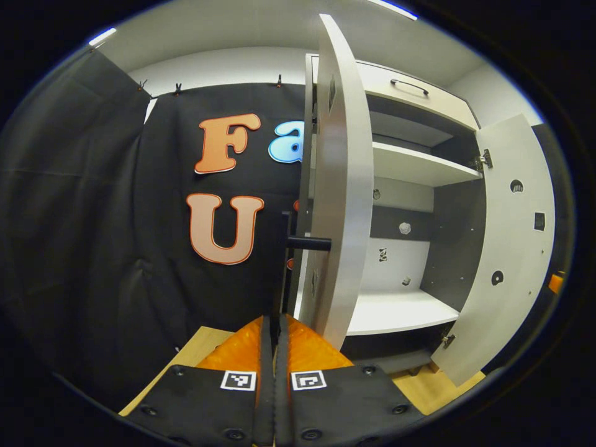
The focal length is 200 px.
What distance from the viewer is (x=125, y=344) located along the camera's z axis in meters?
0.429

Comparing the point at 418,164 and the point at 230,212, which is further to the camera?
the point at 230,212

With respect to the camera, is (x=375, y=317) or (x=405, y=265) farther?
(x=405, y=265)

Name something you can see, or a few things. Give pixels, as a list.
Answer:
- white shoe cabinet (403, 164)

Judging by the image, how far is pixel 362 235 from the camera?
0.354 ft

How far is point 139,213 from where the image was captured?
0.667 meters

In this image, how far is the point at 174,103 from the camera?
71.8cm

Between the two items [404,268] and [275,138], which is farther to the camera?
[275,138]

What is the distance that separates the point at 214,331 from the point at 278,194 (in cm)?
79.3

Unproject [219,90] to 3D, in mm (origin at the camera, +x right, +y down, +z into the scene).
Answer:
(-377, -803, 759)

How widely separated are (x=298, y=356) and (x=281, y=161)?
832mm

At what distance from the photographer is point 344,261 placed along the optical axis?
10.9 centimetres

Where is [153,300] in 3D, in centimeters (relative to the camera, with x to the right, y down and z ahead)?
(-67.2, 41.7, 68.8)

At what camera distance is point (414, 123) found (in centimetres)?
45.6

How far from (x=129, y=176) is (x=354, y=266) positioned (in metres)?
0.951

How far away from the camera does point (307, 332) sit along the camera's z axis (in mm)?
107

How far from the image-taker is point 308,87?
1.082 ft

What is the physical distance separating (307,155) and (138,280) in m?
0.878
